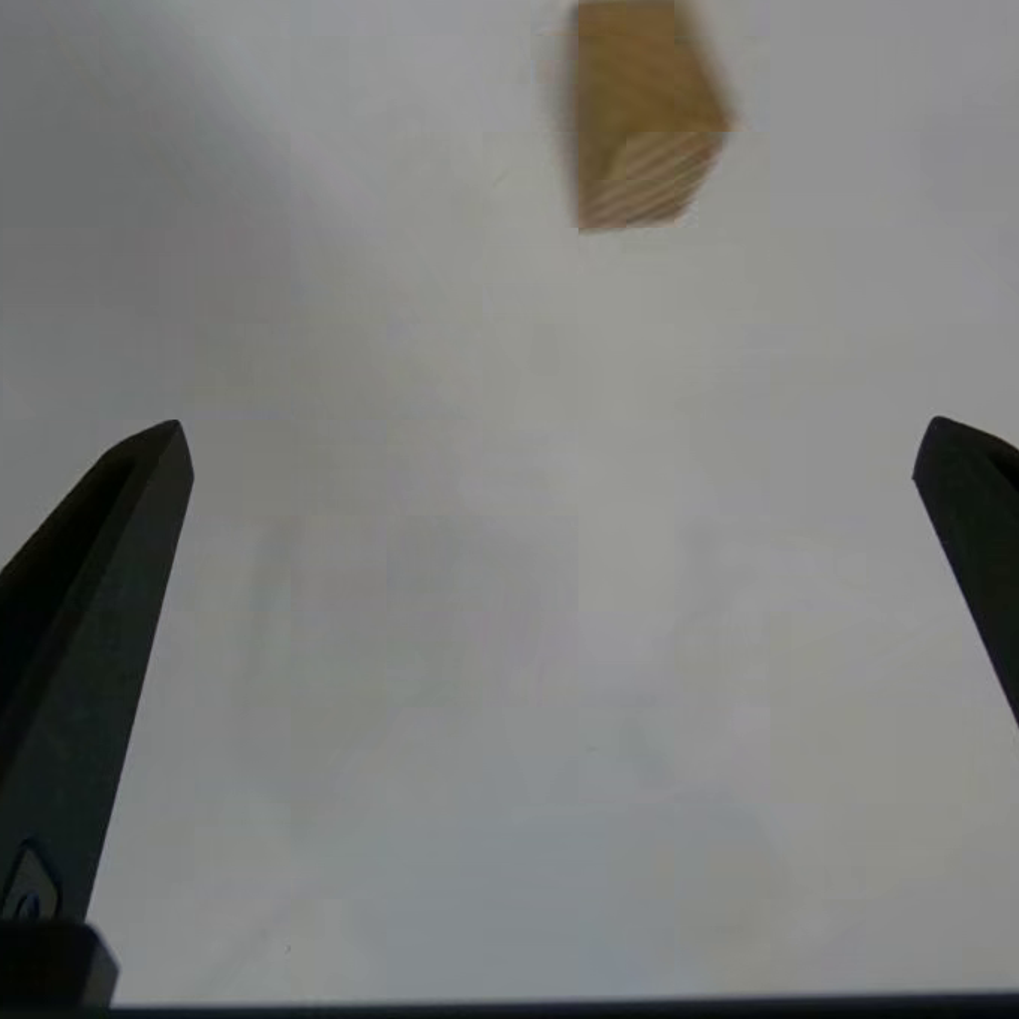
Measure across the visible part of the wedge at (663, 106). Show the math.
Physical size ≈ 3.6 cm
Endpoints: (565, 115), (729, 100)
Size in the image = √((729 - 565)² + (115 - 100)²) = 165 px
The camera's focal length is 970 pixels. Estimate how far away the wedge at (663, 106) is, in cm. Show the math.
Depth = focal length × physical size / size in the image = 970 × 3.6 / 165 = 21.2 cm
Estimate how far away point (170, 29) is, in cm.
18.2
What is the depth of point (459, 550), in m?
0.25
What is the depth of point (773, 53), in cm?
22.1
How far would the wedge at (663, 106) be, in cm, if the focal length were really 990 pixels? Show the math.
Depth = focal length × physical size / size in the image = 990 × 3.6 / 165 = 21.6 cm
